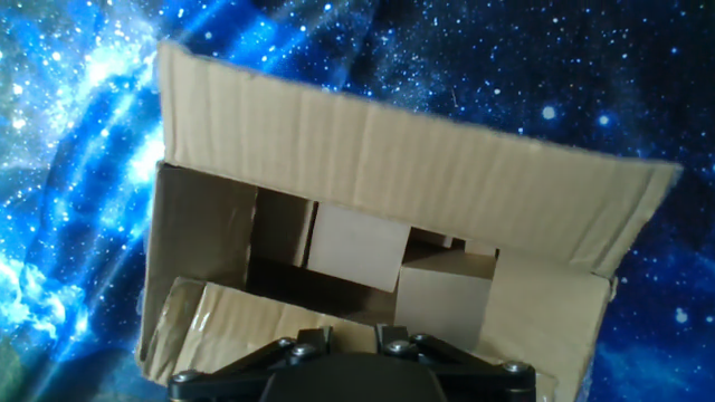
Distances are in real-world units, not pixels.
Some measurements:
How far apart, point to point, are point (162, 370) and point (673, 86)? Reply in plain English. Close to 0.354 m.
am i right that point (164, 366) is further from camera than point (673, 86) no
Depth to point (670, 317), please. Reply in plain English. 0.359 m, roughly.
Determine whether point (693, 312) is positioned at a distance of less than 0.2 m from the camera. no
How far back from the lens is point (601, 134)? Reply in plain English. That's 0.350 m.
